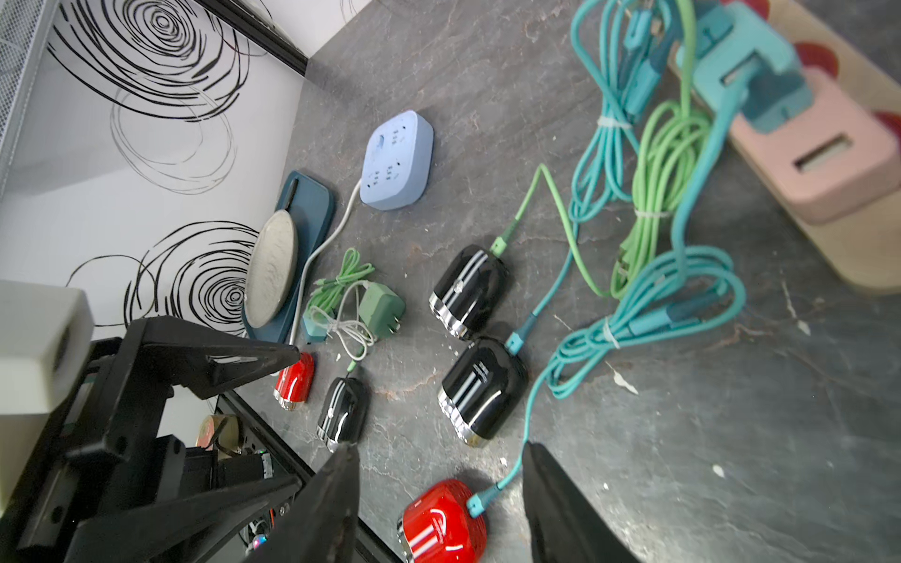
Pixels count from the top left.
Q: Relative to the gripper, how far over to the left or right is the blue power block @ <399, 149>?
a: 5.1 centimeters left b: 5.1 centimeters right
A: a
Q: In the gripper frame, where vertically is the blue power block @ <399, 149> compared with the gripper's line of pointing?
a: 5.1 centimeters down b: 5.1 centimeters up
A: b
Q: Along the tool's pointing axis, how far past the tip is the blue power block @ <399, 149>?
a: 32.1 centimeters b: 58.3 centimeters c: 17.7 centimeters
A: a
